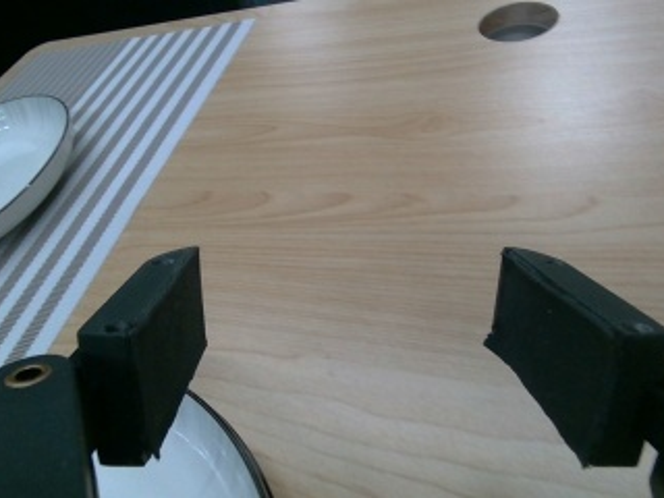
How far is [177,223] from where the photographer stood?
27.3cm

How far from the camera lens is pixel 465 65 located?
0.295m

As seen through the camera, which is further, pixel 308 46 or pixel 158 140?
pixel 308 46

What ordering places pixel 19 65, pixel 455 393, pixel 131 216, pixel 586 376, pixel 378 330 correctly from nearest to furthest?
pixel 586 376 → pixel 455 393 → pixel 378 330 → pixel 131 216 → pixel 19 65

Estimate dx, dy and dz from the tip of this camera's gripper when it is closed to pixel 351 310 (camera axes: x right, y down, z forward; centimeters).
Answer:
(0.5, 2.1, 9.4)

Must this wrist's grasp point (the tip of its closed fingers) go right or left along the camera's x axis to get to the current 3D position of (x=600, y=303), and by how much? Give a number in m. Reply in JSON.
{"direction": "right", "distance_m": 0.039}

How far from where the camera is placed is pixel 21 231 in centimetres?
30.7

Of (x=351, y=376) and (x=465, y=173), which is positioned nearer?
(x=351, y=376)

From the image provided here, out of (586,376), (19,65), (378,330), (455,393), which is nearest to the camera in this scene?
(586,376)

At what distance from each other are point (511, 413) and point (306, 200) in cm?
14.9

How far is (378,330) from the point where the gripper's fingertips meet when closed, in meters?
0.091

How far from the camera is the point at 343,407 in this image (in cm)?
18.1

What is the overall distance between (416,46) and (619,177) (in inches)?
6.75

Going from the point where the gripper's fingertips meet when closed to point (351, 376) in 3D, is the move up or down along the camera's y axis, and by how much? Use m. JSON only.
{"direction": "down", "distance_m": 0.047}

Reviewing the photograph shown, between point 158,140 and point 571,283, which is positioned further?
point 158,140

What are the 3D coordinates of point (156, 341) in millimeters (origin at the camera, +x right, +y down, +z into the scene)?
(-29, 15, 73)

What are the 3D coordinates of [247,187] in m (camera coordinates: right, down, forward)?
(-0.052, -0.038, 0.276)

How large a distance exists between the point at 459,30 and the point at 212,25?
242mm

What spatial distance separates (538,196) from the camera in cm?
22.0

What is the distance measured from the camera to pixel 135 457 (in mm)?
70

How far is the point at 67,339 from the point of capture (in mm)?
238

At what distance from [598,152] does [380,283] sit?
0.415 ft

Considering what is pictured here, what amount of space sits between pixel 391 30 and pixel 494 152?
15.9cm

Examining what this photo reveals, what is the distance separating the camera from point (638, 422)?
0.227 feet

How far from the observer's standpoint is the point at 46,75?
46.8 cm

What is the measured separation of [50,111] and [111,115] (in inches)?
1.78

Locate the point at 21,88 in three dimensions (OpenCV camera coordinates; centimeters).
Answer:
(-33.2, -17.2, 46.5)
